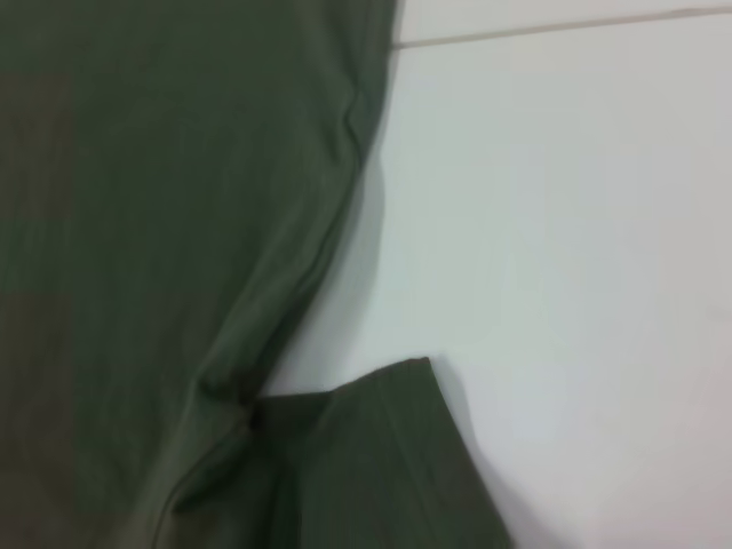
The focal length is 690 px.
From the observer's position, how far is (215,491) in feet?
0.74

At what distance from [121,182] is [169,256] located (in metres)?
0.05

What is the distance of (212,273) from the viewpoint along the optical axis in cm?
27.3

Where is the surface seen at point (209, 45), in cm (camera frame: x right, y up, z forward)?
(-7.9, 11.2, 33.7)

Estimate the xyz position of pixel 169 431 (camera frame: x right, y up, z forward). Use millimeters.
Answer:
(-71, -55, 245)

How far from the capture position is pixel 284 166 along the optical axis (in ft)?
0.95

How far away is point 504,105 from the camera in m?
0.29

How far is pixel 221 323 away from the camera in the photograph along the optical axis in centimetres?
26.2

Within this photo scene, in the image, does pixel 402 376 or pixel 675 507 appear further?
pixel 402 376

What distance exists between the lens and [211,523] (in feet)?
0.73

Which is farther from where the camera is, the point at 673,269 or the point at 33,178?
the point at 33,178

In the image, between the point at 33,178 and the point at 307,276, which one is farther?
the point at 33,178

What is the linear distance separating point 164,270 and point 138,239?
0.068ft

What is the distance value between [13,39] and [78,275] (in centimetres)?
16.5

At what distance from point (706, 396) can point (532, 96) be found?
0.14 m

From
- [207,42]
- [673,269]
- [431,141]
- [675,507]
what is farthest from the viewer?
[207,42]

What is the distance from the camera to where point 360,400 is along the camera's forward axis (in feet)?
0.79

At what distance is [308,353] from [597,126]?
144mm

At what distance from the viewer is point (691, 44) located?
0.28 metres

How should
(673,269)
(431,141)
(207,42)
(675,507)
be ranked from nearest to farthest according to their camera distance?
(675,507), (673,269), (431,141), (207,42)

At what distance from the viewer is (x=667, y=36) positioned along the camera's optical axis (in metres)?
0.29

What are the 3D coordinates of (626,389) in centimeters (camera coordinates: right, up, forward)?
(8.2, -3.7, 22.5)

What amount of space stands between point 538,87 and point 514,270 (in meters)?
0.09
